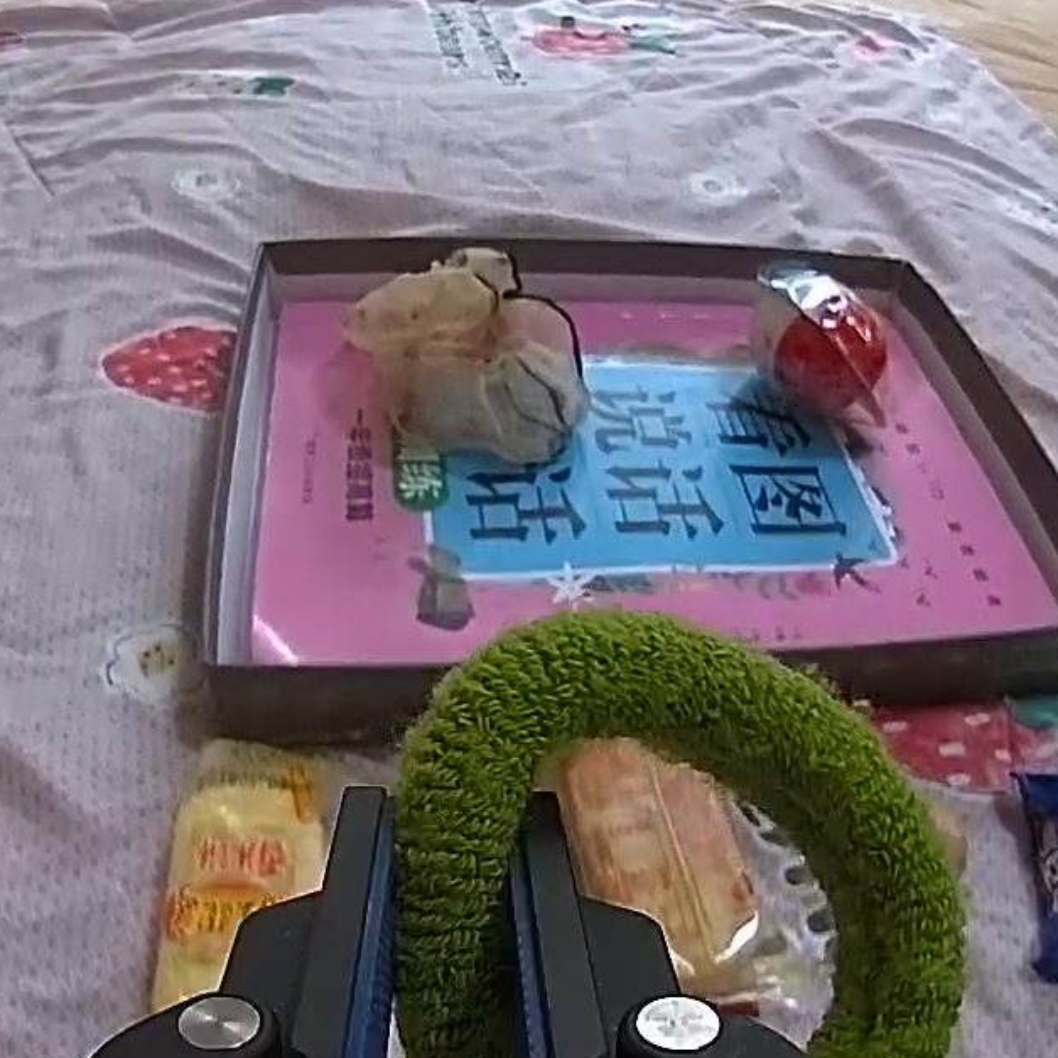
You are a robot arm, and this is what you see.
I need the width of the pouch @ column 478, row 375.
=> Around 8.1 cm across.
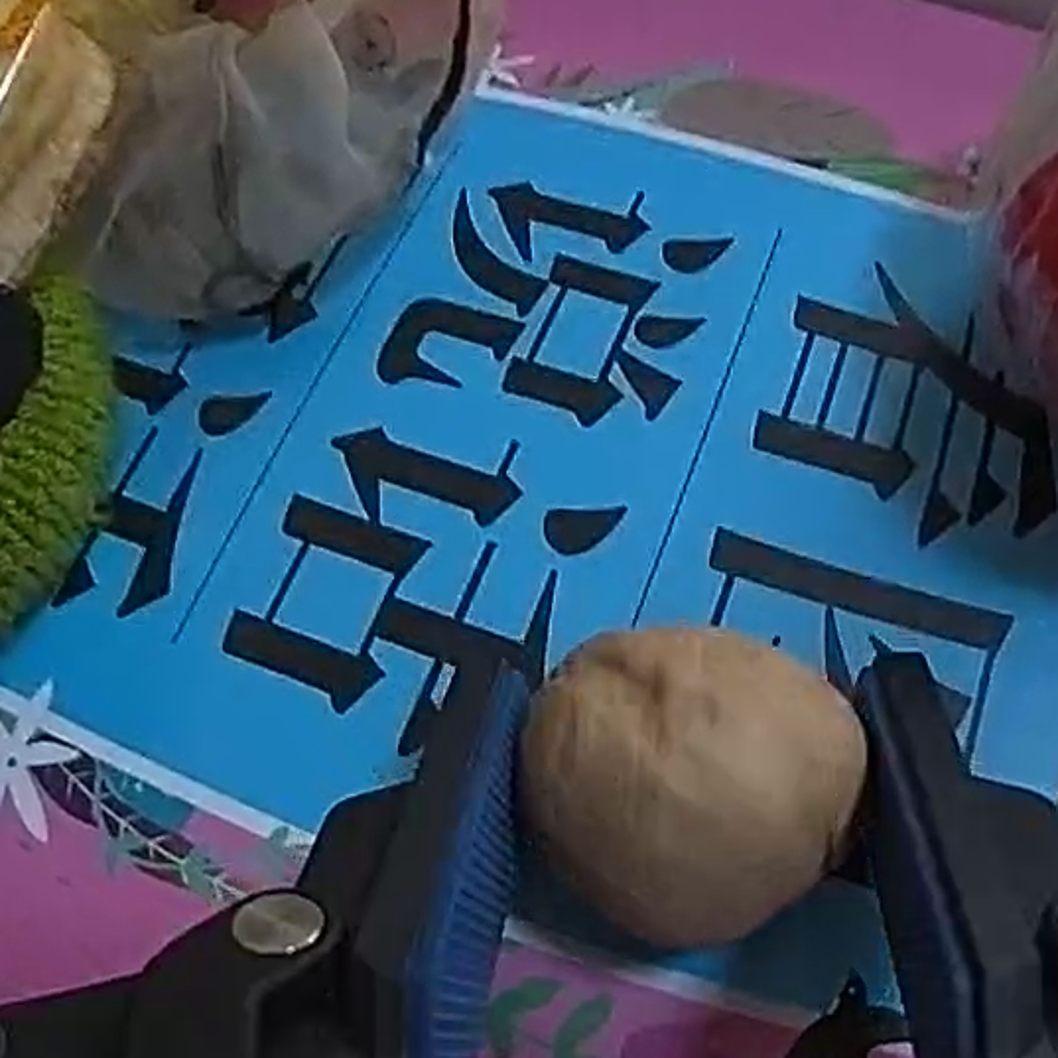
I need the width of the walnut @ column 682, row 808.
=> Around 3.1 cm across.
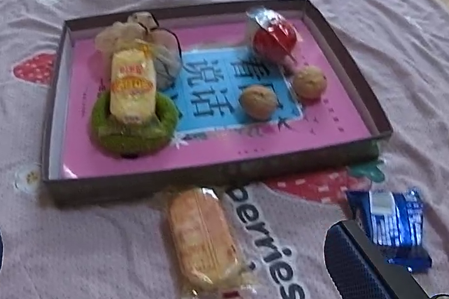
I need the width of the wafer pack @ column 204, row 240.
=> Around 4.1 cm across.
